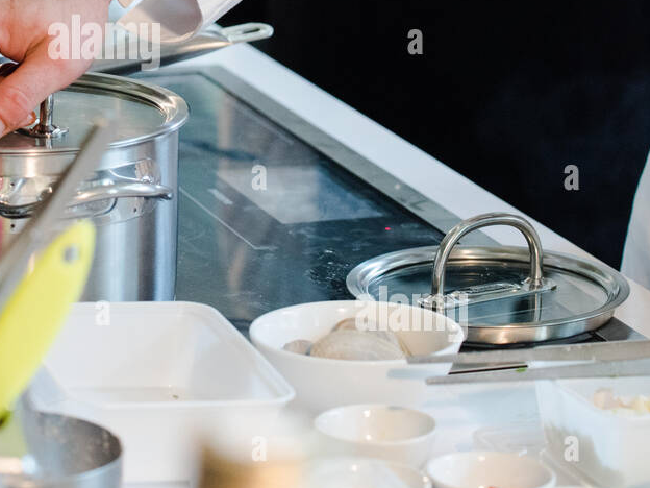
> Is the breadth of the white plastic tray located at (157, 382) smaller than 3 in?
No.
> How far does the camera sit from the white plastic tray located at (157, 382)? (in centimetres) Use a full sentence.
Along the camera's viewing axis, the white plastic tray located at (157, 382) is 150.1 cm out.
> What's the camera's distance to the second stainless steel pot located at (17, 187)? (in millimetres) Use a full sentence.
The range from the camera to the second stainless steel pot located at (17, 187) is 1506 mm.
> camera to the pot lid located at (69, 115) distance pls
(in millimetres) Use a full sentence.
The pot lid located at (69, 115) sits 1656 mm from the camera.
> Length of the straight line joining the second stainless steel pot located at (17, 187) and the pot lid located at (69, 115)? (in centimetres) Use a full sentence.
The distance of the second stainless steel pot located at (17, 187) from the pot lid located at (69, 115) is about 16.0 cm.
